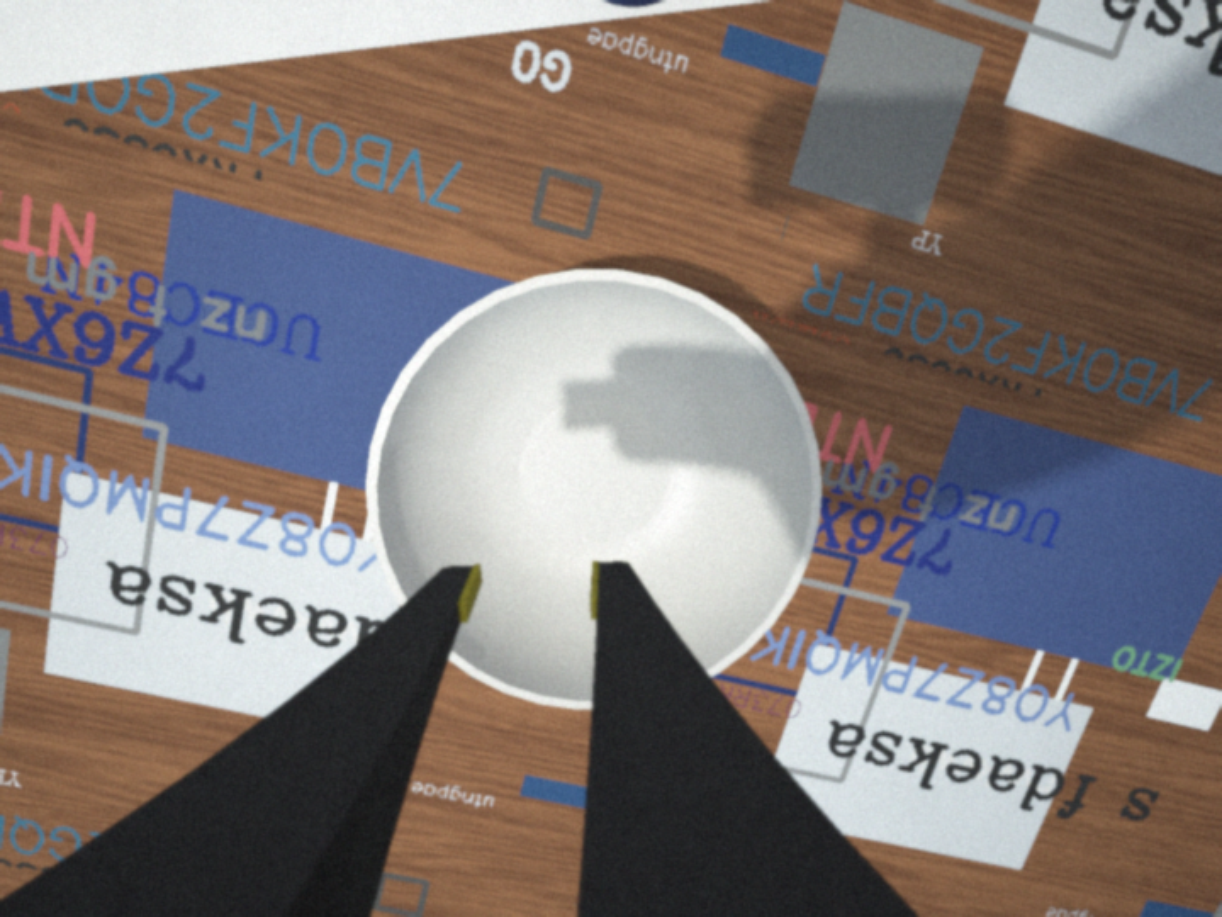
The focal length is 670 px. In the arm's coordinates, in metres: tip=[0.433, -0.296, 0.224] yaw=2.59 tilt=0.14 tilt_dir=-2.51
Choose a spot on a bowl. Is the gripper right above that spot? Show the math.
Bowl: pixel (594, 469)
Spot straight below the gripper: (558, 443)
Error right in the image ≈ 0.013 m
Error up in the image ≈ -0.010 m
Image right, in the arm's axes = (cos(yaw), sin(yaw)) = (cos(2.59), sin(2.59)) = (-0.852, 0.524)
Image up, in the arm's axes = (-sin(yaw), cos(yaw)) = (-0.524, -0.852)
Move = error right × image right + error up × image up = 0.013 × (-0.852, 0.524) + (-0.010) × (-0.524, -0.852) = (-0.006, 0.015) m
New position = tip + move = (0.433, -0.296) + (-0.006, 0.015) = (0.427, -0.281) m
Distance to move = √((-0.006)² + 0.015²) = 0.016 m
Lined up (within 0.02 m)? 0.016 < 0.02, so yes
